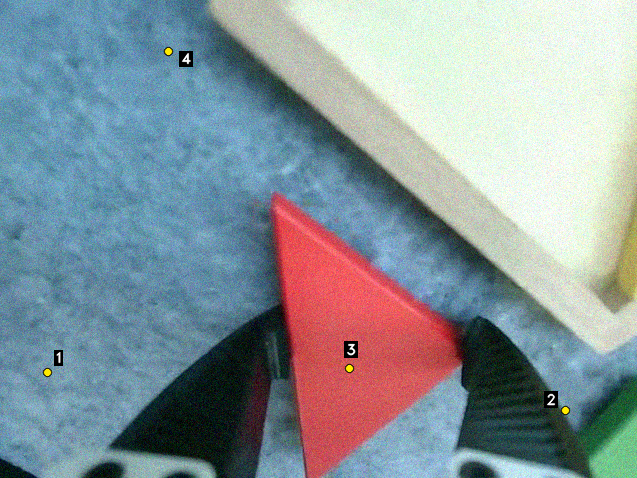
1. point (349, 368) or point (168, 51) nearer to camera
Point (168, 51).
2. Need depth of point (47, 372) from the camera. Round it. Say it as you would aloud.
Thirteen centimetres.
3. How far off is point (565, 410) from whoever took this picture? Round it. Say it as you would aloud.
Thirteen centimetres.
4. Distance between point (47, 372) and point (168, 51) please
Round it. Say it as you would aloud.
Ten centimetres.
